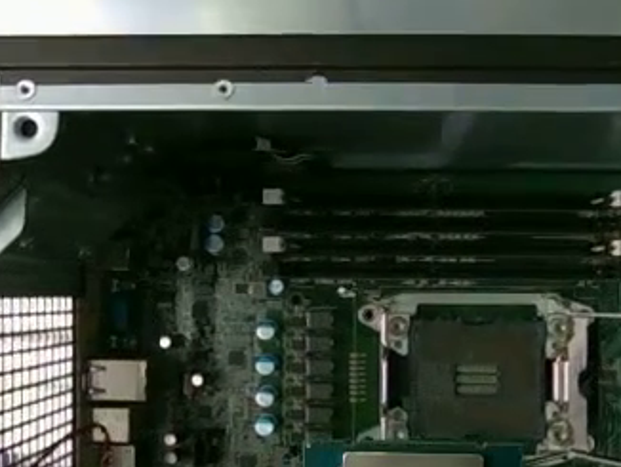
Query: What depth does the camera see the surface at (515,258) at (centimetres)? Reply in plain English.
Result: The z-distance from the camera to the surface at (515,258) is 32.5 centimetres.
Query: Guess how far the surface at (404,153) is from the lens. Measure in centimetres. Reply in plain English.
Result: In this image, the depth of the surface at (404,153) is roughly 31.1 centimetres.
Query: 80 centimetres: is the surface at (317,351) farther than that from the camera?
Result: no
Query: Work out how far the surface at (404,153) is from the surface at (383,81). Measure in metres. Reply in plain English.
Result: Measured point to point, the surface at (404,153) and the surface at (383,81) are 0.126 metres apart.
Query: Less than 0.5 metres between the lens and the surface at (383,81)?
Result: yes
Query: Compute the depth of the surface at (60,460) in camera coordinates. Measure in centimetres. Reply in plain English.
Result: The camera sees the surface at (60,460) at a depth of 28.9 centimetres.
